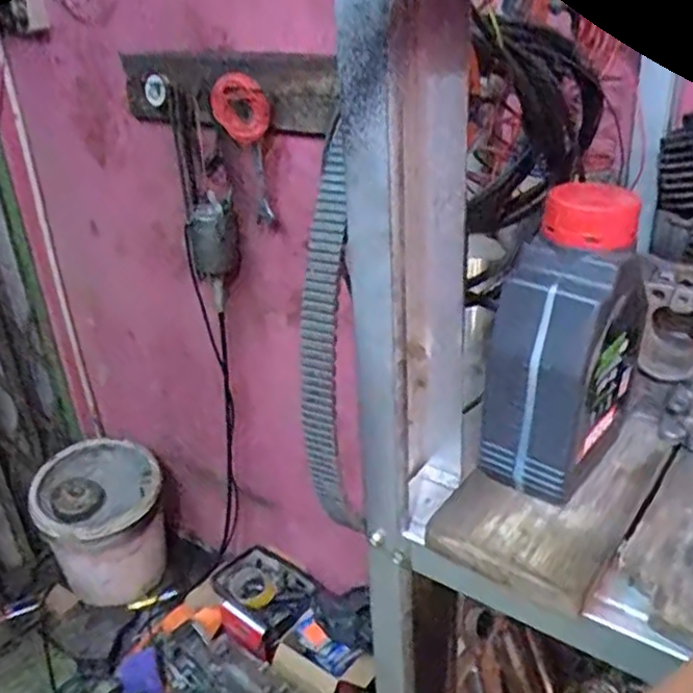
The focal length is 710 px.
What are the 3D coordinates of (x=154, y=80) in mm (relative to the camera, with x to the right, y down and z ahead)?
(-308, -427, 1147)

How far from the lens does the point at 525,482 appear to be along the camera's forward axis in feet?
1.498

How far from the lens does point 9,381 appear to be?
164.9 cm

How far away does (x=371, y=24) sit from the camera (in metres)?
0.331

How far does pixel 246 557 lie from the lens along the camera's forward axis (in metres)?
1.697

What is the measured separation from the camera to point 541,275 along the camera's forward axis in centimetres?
41.0

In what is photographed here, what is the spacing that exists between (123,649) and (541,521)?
1.447 m

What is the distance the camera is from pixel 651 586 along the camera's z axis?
16.05 inches

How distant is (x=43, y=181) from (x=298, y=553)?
1007mm

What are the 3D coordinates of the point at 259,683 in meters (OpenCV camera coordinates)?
(-0.165, 0.637, 1.353)

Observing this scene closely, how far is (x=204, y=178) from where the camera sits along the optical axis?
3.908 ft

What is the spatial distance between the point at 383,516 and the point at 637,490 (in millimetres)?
170

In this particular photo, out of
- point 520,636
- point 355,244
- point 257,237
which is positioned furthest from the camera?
point 257,237

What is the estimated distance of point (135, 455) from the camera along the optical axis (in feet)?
5.642

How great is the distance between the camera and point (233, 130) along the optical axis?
3.645 ft

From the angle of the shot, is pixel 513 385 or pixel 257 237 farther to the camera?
pixel 257 237

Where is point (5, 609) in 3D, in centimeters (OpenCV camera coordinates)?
(-87.6, 67.5, 183.7)

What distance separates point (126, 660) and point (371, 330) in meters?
1.477

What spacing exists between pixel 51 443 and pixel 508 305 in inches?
63.77

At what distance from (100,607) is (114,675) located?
0.182 meters

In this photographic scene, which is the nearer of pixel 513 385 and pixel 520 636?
pixel 513 385

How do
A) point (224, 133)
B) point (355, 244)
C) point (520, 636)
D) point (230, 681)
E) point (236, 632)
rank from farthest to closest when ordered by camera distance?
point (236, 632), point (230, 681), point (224, 133), point (520, 636), point (355, 244)

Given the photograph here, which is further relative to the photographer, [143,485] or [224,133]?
[143,485]
